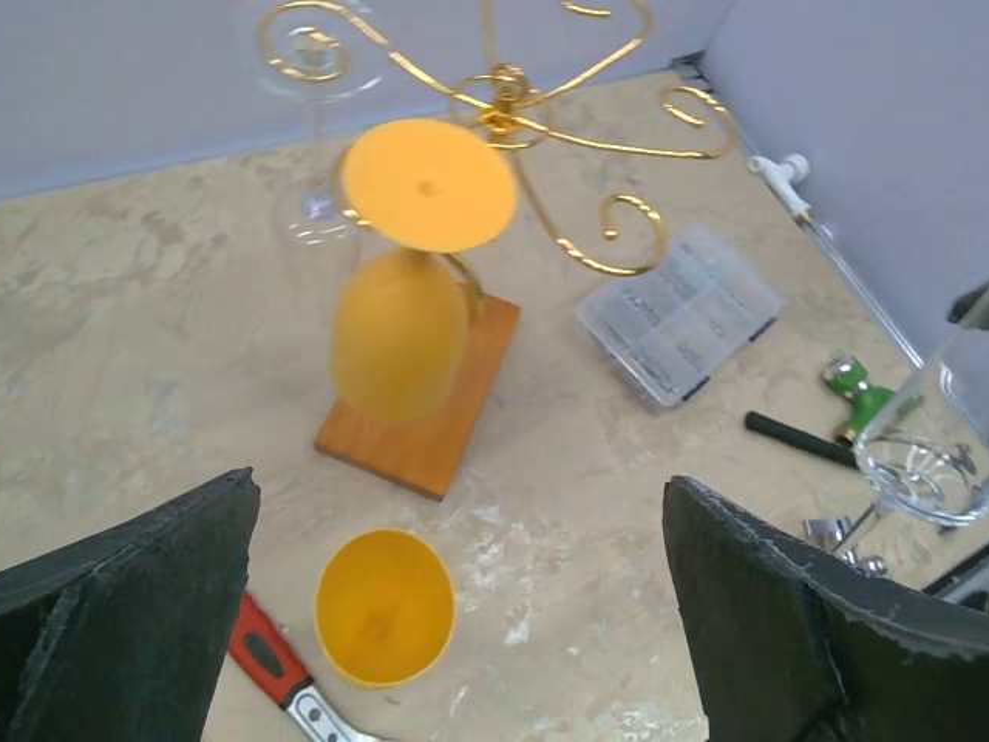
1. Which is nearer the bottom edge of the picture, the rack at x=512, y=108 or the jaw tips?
The jaw tips
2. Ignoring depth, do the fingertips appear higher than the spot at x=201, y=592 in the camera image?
Yes
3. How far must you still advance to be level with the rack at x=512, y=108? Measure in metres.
Around 0.258 metres
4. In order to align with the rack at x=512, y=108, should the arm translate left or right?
Right
